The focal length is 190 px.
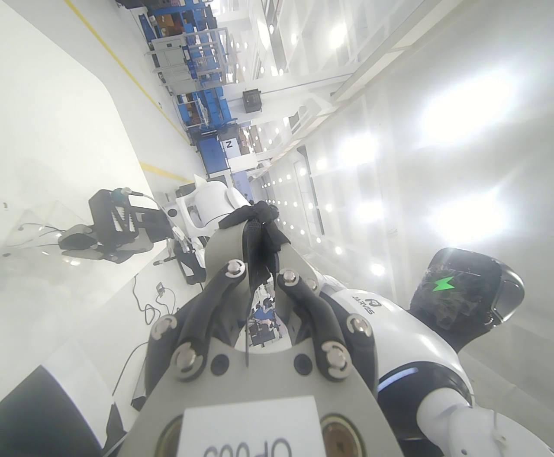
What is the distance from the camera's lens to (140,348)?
134.7cm

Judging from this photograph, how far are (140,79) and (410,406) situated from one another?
13.956ft

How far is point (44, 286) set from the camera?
0.288m

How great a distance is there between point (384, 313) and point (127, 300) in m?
1.570

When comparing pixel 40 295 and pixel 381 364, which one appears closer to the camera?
pixel 40 295

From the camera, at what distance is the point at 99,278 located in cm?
39.0

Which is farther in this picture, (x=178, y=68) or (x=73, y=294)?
(x=178, y=68)

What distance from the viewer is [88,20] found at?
1957 mm

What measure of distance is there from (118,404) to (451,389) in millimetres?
1535

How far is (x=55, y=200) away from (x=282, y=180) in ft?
22.076

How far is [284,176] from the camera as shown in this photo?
6792 millimetres

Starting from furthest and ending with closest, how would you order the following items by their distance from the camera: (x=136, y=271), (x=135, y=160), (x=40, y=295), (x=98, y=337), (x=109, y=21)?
(x=109, y=21)
(x=98, y=337)
(x=135, y=160)
(x=136, y=271)
(x=40, y=295)

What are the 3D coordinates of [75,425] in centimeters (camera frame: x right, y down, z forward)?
(-52.4, 54.5, 53.0)

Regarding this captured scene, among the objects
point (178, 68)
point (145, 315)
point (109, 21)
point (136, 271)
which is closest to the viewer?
point (136, 271)

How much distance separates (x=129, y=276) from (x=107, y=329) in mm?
1007

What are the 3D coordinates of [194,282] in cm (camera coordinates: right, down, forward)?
(-89.0, 68.9, 240.3)

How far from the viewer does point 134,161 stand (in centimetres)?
69.8

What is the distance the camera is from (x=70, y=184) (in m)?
0.394

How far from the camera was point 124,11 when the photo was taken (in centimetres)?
315.7

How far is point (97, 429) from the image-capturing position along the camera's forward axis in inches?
23.02

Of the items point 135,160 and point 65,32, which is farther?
point 65,32

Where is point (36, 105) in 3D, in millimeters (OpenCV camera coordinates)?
(-440, -232, 370)

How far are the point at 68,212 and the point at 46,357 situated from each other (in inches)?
9.49
